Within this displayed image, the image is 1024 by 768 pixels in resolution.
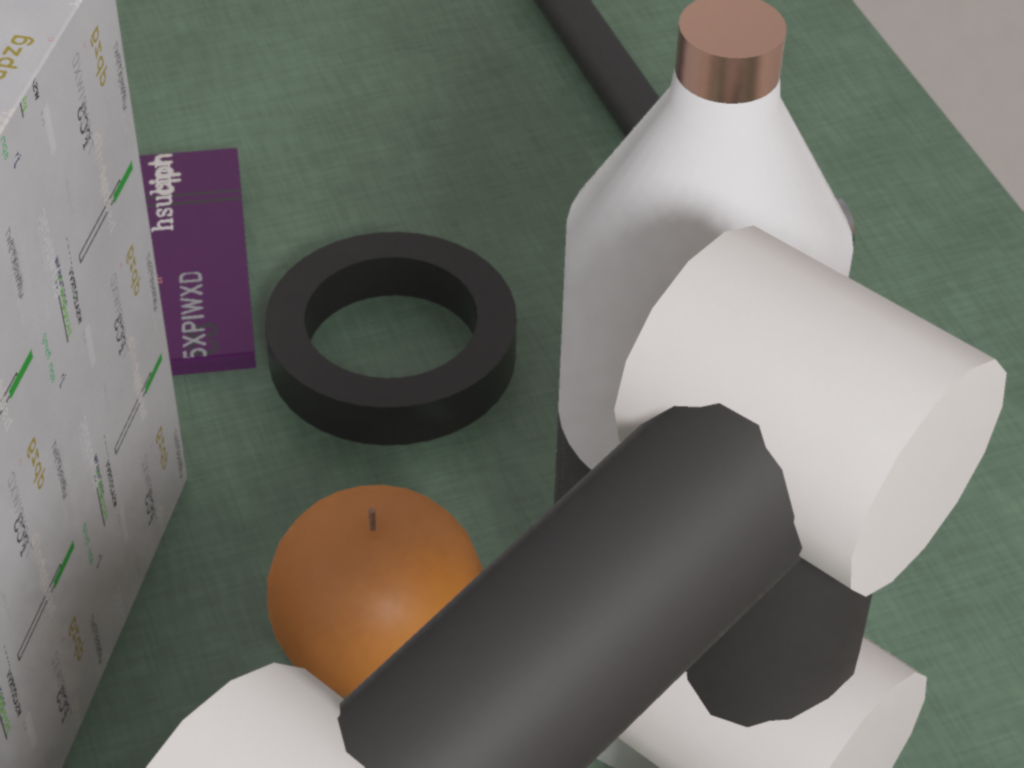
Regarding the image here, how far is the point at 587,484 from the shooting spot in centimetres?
50.5

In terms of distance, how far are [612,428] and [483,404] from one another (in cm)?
24.9

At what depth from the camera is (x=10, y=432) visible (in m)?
0.661

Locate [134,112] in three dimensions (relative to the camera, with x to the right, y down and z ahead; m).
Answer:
(-0.190, -0.137, 1.037)

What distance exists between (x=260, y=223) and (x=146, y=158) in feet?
0.224

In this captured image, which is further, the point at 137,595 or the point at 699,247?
the point at 137,595

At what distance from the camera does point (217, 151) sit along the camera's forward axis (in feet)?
3.287

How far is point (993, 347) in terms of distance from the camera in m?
0.929

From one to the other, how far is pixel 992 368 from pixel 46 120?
1.023ft

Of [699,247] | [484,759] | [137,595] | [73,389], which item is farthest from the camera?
[137,595]

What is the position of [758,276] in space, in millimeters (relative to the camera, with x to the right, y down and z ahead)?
(61, -27, 511)

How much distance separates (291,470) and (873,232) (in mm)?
308

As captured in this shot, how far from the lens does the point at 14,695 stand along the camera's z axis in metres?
0.704

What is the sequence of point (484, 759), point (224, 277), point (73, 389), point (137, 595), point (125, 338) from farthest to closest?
1. point (224, 277)
2. point (137, 595)
3. point (125, 338)
4. point (73, 389)
5. point (484, 759)

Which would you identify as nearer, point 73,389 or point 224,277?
point 73,389

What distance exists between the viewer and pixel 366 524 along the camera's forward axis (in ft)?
2.471

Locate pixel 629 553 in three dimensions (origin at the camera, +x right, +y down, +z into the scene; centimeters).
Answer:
(2.8, 4.0, 48.6)

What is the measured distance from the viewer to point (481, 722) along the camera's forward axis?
0.474m

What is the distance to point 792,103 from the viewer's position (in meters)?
1.050

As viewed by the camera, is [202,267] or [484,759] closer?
[484,759]

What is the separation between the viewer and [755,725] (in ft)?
1.922

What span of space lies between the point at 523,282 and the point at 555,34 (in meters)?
0.192
